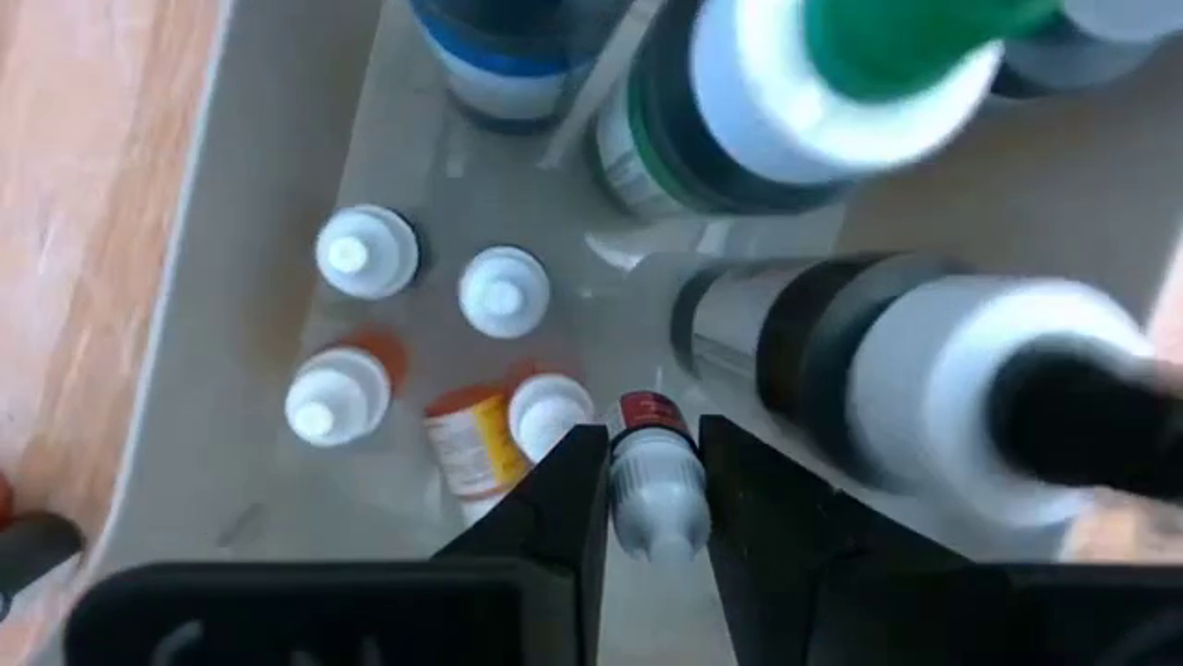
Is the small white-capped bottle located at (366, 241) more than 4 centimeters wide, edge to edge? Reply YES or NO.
NO

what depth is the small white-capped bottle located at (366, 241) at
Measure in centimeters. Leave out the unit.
10.4

